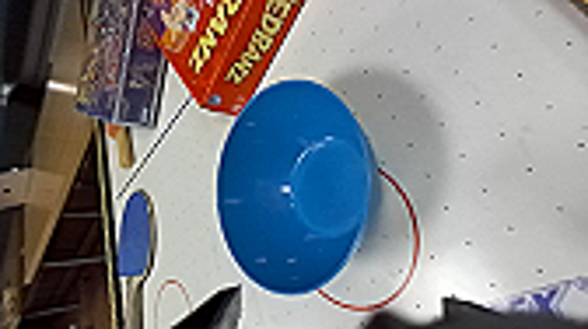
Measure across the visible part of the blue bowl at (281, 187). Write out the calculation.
Real size ≈ 13.2 cm
Endpoints: (218, 187), (369, 187)
Size in pixels = 369 − 218 = 151 px
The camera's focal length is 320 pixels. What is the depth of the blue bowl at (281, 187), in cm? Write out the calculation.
Depth = focal length × real size ÷ size in pixels = 320 × 13.2 ÷ 151 = 28.0 cm
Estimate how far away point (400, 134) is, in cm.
22.4
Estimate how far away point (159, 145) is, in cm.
55.9
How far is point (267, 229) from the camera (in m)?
0.279
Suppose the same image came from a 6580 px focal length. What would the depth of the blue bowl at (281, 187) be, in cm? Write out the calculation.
Depth = focal length × real size ÷ size in pixels = 6580 × 13.2 ÷ 151 = 575.2 cm
